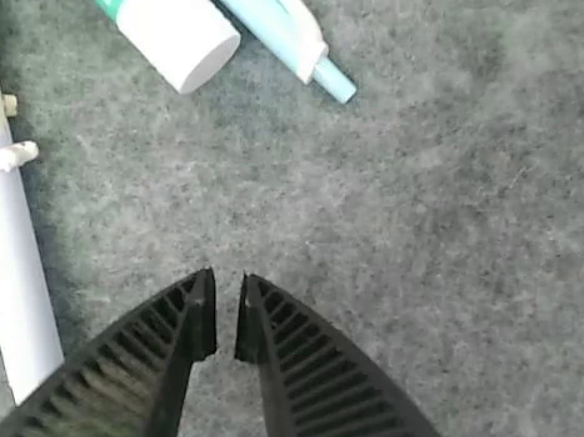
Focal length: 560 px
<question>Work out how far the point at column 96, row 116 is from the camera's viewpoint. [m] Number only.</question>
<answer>0.139</answer>
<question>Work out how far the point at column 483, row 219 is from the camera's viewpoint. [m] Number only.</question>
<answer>0.147</answer>
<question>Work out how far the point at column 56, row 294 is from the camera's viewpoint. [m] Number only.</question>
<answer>0.136</answer>
